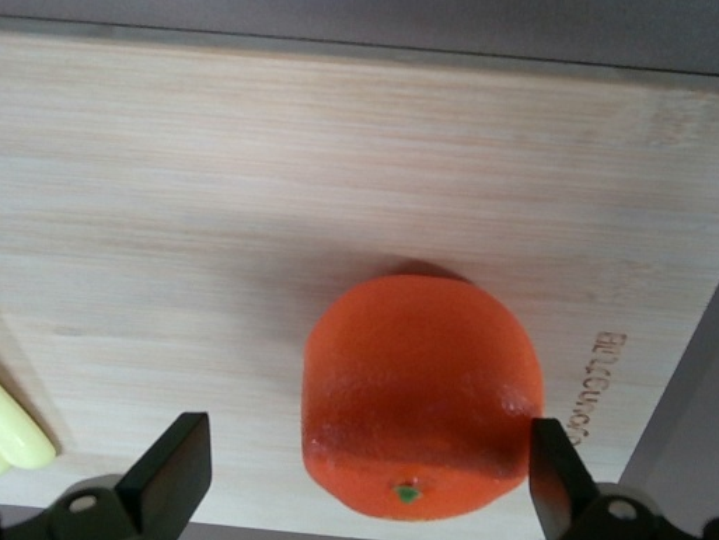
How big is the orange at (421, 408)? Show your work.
True size ≈ 6.9 cm
Edge pixels: (416, 520), (428, 276)
Apparent size = √((428 − 416)² + (520 − 276)²) = 244 px
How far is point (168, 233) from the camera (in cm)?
17.2
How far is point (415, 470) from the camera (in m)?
0.138
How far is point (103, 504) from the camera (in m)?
0.107
